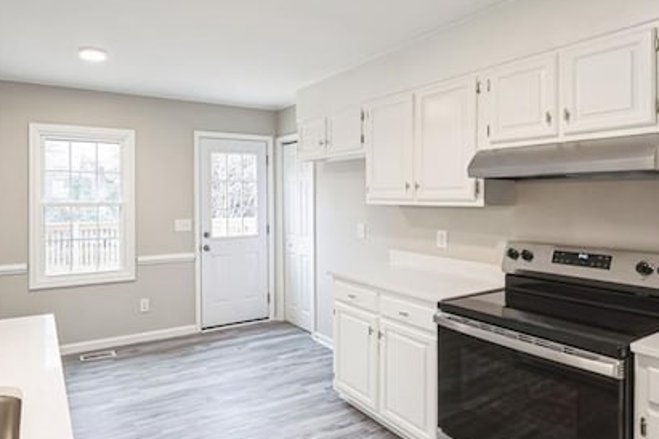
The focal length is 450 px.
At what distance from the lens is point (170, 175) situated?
444 centimetres

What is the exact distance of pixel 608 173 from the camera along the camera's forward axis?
2163 mm

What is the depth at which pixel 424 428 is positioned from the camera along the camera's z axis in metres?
2.59

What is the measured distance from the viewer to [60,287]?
12.6 feet

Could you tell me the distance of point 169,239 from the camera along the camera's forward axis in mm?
4467

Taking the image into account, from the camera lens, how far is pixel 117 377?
3446 millimetres

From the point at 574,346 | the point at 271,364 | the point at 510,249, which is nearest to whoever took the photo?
the point at 574,346

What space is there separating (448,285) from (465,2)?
1560 mm

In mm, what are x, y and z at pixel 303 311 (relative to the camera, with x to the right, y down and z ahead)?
(-313, 987, 4921)

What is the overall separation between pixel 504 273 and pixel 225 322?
10.3 ft

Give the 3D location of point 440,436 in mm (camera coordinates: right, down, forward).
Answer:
(533, 1098, 2461)

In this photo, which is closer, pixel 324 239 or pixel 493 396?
pixel 493 396

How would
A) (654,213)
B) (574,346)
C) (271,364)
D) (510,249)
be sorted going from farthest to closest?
(271,364) → (510,249) → (654,213) → (574,346)

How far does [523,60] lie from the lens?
8.12 feet

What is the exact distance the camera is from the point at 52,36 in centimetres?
262

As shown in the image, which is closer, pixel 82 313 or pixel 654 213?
pixel 654 213

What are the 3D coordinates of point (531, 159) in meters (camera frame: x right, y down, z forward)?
(0.94, -0.29, 2.33)

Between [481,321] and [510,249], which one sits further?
[510,249]

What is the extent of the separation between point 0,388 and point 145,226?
330 cm

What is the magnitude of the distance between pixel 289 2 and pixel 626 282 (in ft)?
6.89

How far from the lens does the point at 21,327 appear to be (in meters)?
1.72

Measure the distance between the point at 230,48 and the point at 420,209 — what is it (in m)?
1.75

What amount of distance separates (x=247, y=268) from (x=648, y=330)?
147 inches
